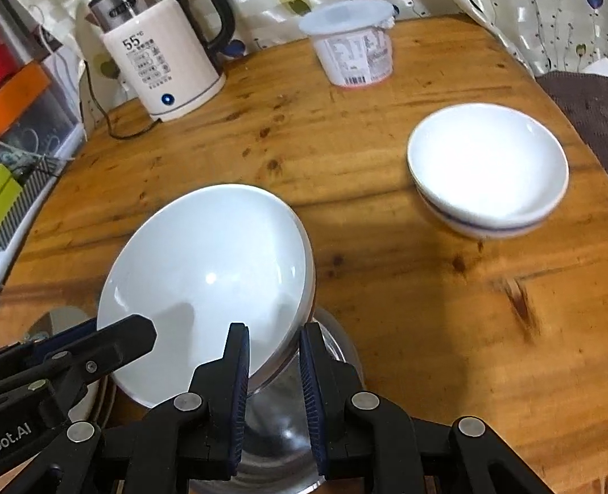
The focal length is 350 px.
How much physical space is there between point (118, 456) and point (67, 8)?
73.7cm

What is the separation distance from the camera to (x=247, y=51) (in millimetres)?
572

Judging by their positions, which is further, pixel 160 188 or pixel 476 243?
pixel 160 188

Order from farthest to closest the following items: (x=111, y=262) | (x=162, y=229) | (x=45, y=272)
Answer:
(x=45, y=272)
(x=111, y=262)
(x=162, y=229)

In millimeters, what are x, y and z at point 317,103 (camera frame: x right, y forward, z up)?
(18, 397, 172)

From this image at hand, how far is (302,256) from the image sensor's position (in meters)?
0.142

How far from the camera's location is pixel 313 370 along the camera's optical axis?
94mm

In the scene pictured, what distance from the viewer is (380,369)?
20.4cm

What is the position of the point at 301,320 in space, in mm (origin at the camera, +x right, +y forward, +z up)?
(-1, 130, -28)

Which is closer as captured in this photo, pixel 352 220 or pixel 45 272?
pixel 352 220

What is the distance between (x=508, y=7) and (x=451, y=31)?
17.0 cm

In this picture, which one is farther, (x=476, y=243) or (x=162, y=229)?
(x=476, y=243)

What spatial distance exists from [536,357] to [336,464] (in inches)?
6.93

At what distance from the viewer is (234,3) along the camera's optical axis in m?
0.464

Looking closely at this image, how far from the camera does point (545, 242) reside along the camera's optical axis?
0.700 ft

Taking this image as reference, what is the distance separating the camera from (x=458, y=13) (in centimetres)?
47.5

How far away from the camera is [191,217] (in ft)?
0.580

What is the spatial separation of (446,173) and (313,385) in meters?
0.192

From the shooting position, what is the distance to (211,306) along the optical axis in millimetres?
178

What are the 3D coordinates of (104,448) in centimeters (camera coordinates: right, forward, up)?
(-4.4, 6.1, -4.7)

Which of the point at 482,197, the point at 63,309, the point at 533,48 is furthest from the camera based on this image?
the point at 533,48

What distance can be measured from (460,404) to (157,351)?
0.566 feet

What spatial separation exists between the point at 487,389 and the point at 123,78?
825 millimetres
